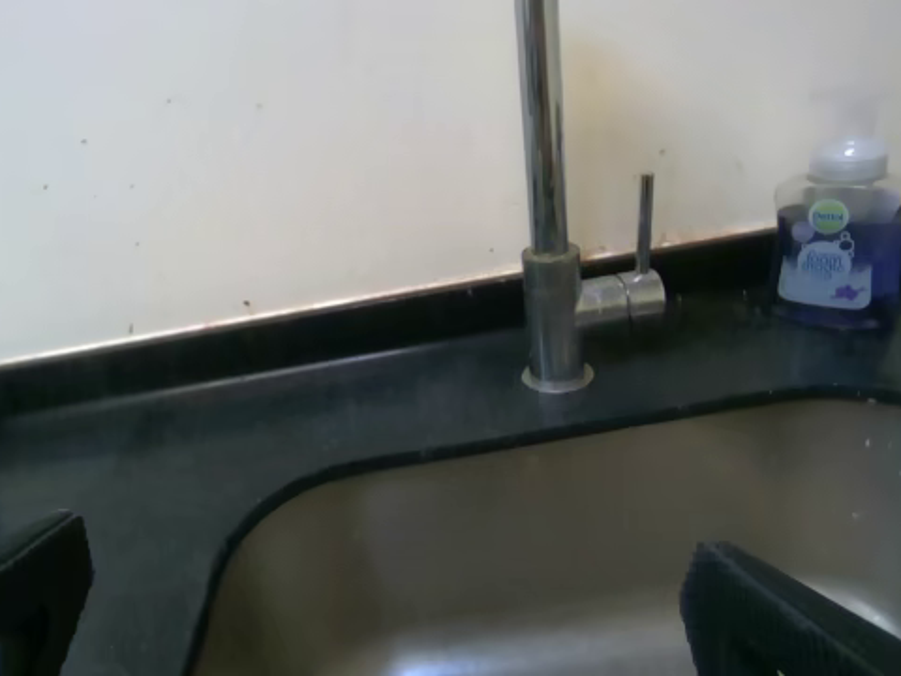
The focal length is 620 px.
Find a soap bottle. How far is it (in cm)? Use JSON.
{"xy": [845, 205], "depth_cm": 39.3}
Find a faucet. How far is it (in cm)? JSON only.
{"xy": [573, 307], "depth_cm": 39.1}
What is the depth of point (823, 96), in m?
0.448
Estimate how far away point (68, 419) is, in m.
0.499
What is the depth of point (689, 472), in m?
0.372
